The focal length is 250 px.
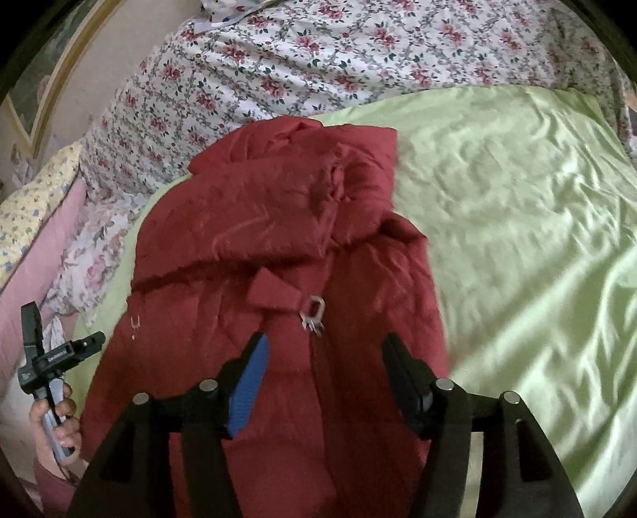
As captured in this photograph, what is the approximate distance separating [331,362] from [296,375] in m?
0.03

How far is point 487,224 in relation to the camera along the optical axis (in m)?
0.19

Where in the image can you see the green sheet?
[518,239]

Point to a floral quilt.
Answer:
[319, 60]

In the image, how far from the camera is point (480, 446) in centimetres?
10.2

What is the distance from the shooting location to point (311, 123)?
1.089 feet

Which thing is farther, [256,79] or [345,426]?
[256,79]

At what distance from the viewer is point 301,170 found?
25.1 centimetres

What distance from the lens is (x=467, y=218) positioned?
0.21 m

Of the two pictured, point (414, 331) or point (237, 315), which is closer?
point (414, 331)

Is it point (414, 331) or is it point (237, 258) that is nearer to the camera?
point (414, 331)

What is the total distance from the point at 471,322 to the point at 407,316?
57mm

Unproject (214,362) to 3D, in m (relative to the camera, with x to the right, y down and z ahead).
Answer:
(-0.103, 0.085, 0.207)

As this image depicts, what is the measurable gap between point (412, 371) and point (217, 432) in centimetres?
7.0

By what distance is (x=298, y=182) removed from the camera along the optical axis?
246 mm

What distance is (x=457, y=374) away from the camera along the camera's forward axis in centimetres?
13.8

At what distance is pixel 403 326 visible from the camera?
14.5 cm

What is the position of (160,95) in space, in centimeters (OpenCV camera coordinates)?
(-35.5, -38.6, 33.8)

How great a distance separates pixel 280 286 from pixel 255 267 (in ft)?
0.17
